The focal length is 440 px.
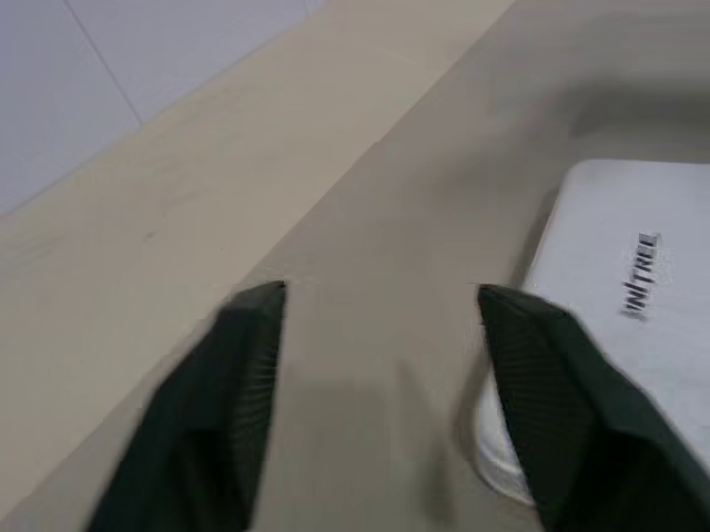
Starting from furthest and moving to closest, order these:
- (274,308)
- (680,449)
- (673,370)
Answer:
(673,370) > (274,308) > (680,449)

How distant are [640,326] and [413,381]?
98mm

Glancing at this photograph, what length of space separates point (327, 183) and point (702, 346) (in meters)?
0.266

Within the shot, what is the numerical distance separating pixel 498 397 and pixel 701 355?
122mm

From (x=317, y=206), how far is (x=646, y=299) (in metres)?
0.221

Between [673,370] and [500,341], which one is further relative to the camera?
[673,370]

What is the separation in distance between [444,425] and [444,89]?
35.4 centimetres

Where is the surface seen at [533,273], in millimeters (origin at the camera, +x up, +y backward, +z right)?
(-2, -217, 89)

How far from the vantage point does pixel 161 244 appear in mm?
353

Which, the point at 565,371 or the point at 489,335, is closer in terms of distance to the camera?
the point at 565,371

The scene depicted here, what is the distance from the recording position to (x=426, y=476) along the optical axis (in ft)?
0.536

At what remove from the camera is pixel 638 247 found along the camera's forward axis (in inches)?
8.28

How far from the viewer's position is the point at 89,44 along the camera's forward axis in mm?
497

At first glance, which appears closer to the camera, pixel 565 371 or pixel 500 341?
pixel 565 371

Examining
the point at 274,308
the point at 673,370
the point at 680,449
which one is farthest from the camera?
the point at 673,370

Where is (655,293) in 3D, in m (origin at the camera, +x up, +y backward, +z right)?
(-0.011, -0.190, 0.132)

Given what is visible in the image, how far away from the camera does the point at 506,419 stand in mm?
87

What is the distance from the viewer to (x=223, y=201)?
380mm

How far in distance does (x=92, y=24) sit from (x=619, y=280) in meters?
0.592

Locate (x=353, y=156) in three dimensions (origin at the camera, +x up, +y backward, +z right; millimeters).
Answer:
(96, -377, -2)

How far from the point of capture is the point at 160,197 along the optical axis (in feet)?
1.373

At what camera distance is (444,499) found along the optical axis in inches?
6.13

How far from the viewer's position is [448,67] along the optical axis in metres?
0.470
